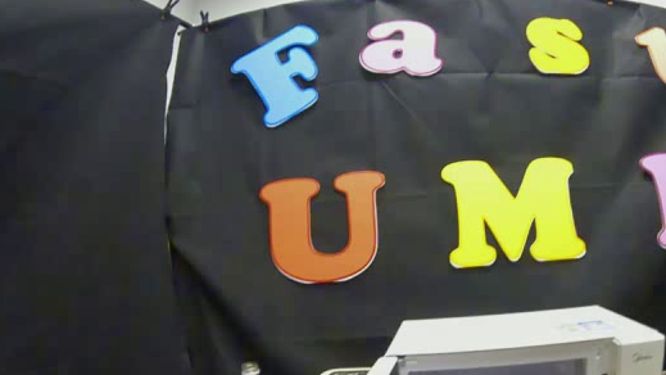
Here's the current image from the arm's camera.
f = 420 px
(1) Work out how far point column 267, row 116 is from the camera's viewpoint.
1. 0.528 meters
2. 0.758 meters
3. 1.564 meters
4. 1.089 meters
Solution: 4. 1.089 meters
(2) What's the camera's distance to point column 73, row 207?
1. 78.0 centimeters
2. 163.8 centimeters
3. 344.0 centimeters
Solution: 1. 78.0 centimeters
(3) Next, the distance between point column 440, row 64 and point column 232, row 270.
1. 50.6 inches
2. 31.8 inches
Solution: 2. 31.8 inches
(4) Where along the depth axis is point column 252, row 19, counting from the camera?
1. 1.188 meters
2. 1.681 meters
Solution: 1. 1.188 meters
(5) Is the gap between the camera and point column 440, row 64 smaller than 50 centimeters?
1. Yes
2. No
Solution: 2. No
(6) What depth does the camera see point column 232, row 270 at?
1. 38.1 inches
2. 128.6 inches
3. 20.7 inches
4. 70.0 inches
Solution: 1. 38.1 inches
